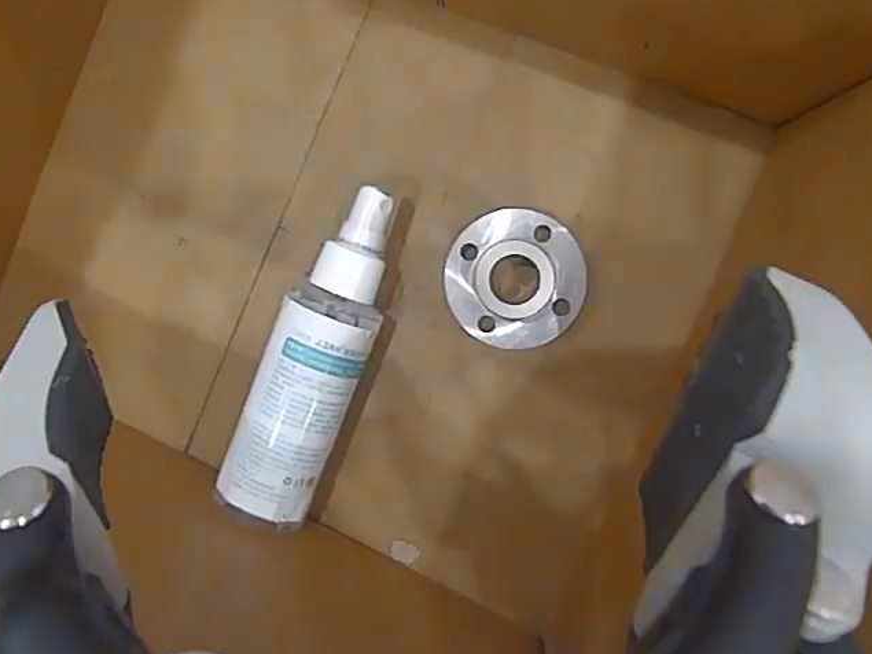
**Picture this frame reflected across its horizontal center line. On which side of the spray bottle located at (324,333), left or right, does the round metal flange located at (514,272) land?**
Right.

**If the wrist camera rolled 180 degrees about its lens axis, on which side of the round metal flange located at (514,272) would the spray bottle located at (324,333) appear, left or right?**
Right.

